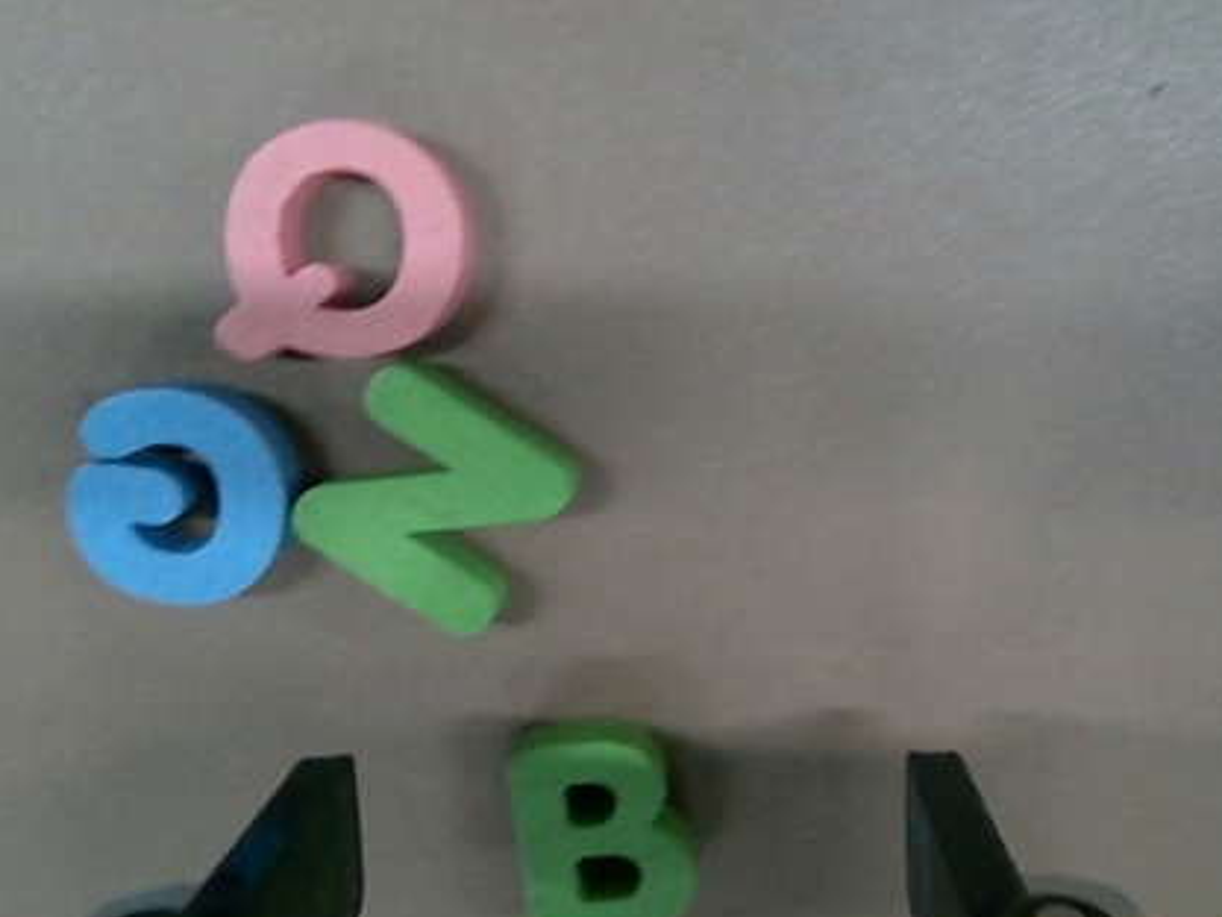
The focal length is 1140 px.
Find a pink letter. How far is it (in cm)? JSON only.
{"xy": [283, 307], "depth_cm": 15.5}
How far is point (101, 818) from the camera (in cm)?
17.4
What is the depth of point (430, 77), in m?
0.157
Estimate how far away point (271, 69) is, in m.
0.158
